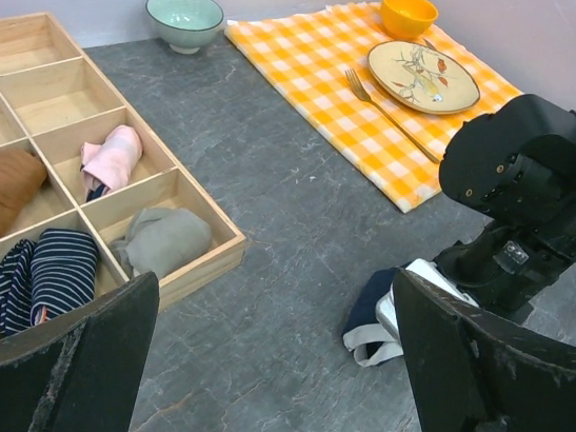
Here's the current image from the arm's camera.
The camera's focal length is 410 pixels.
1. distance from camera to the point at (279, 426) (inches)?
Close to 13.7 in.
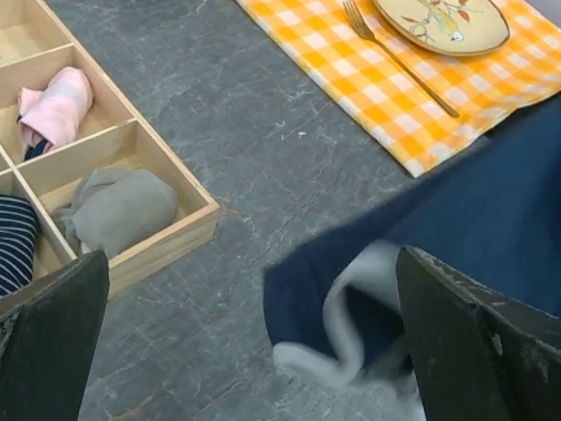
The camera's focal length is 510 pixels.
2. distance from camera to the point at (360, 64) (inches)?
Close to 24.3 in.
